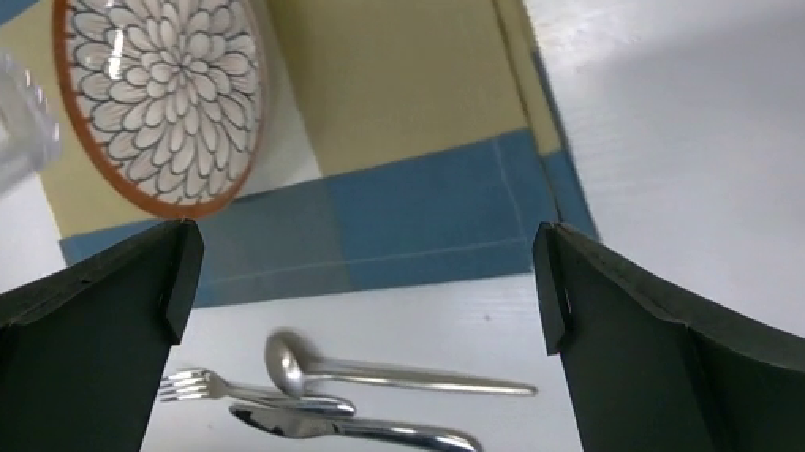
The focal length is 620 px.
Distance, please: fingertips to the round flower-patterned orange-rimmed plate at (155, 30).
1: 47.9 cm
2: 24.4 cm
3: 34.2 cm
4: 17.4 cm

3

Where is the knife at (285, 422) left-right relative to the gripper fingers, and how far?
1: left 7.4 cm
2: right 7.4 cm

1

What is the distance that the fingertips are from the silver spoon at (296, 365)?
1: 33.8 cm
2: 20.2 cm

1

Given the gripper's current pointing direction, how far ahead of the fingertips is the blue-and-tan placemat at (415, 165)?
1: 14.7 cm
2: 7.1 cm

1

Determine whether the blue-and-tan placemat at (415, 165) is positioned to the right of the gripper in the frame.
1: No
2: Yes

2

how far forward must the claw go to be level with the knife at (285, 422)
1: 12.4 cm
2: 6.8 cm

2

